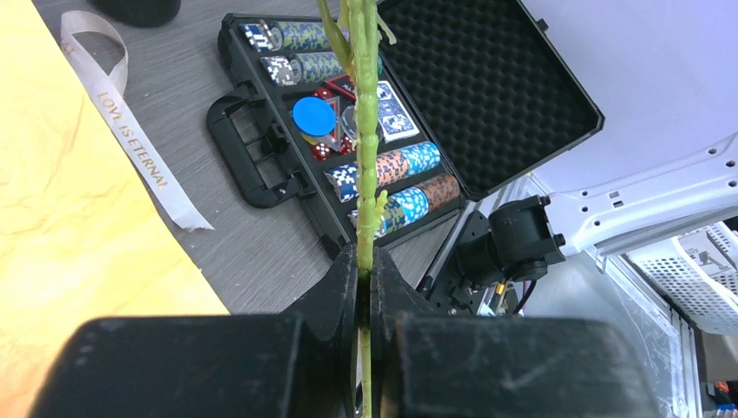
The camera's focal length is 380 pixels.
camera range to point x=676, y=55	510 mm
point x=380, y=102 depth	501 mm
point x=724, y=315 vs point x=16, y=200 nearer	Point x=16, y=200
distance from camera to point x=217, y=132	406 mm
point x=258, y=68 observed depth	426 mm
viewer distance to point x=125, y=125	372 mm
